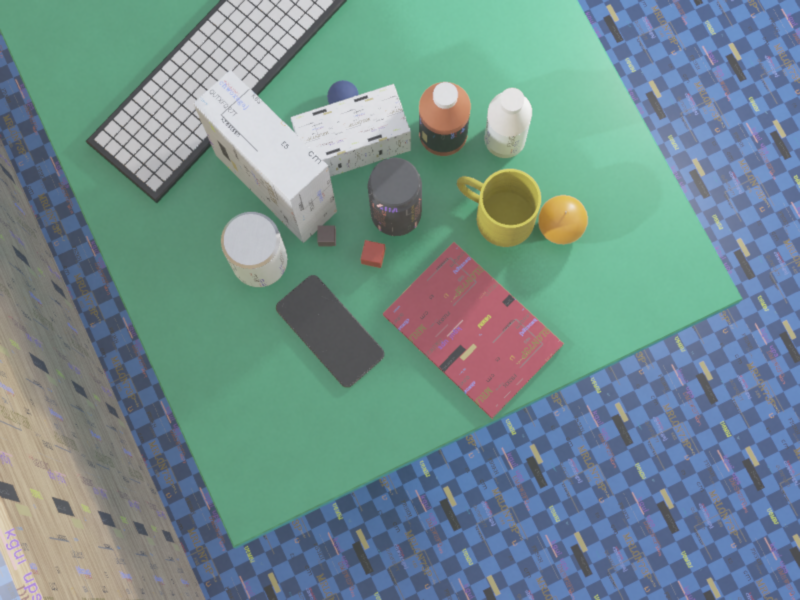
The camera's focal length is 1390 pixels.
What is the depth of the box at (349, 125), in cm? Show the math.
Real span ~ 9.3 cm
Edges: (342, 101), (363, 165)
Span in pixels = sqrt((363 - 342)**2 + (165 - 101)**2) = 67 px
Distance = focal length * real span / span in pixels = 1390 * 9.3 / 67 = 192.9 cm
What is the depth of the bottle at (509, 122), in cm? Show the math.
Real span ~ 5.4 cm
Edges: (487, 118), (528, 127)
Span in pixels = sqrt((528 - 487)**2 + (127 - 118)**2) = 42 px
Distance = focal length * real span / span in pixels = 1390 * 5.4 / 42 = 178.7 cm
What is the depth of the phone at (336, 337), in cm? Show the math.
Real span ~ 14.9 cm
Edges: (293, 289), (367, 372)
Span in pixels = sqrt((367 - 293)**2 + (372 - 289)**2) = 111 px
Distance = focal length * real span / span in pixels = 1390 * 14.9 / 111 = 186.6 cm
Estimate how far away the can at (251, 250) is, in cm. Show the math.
Real span ~ 7.0 cm
Edges: (228, 259), (280, 239)
Span in pixels = sqrt((280 - 228)**2 + (259 - 239)**2) = 56 px
Distance = focal length * real span / span in pixels = 1390 * 7.0 / 56 = 173.8 cm
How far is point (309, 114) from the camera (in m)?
1.81
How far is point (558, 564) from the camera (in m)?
2.40
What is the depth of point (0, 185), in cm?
230.5
